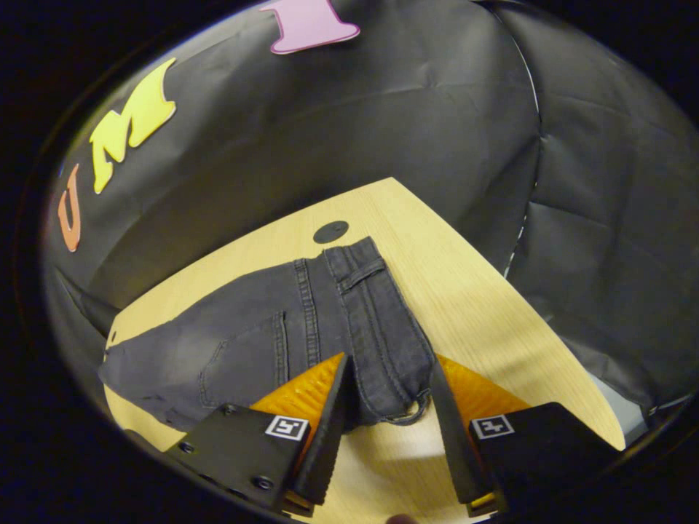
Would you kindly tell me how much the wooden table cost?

Sorry, the photo can't show that.

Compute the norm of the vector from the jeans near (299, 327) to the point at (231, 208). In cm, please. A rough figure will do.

39 cm

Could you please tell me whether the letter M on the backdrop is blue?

No, the letter M is yellow.

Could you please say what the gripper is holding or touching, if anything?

The open jaws are on either side of the waistband of some dark jeans, but it isn't clear that they are gripping it.

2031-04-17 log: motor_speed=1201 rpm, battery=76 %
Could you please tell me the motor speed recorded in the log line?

The recorded motor speed is 1201 rpm.

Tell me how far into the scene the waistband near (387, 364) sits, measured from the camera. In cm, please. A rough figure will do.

12 cm

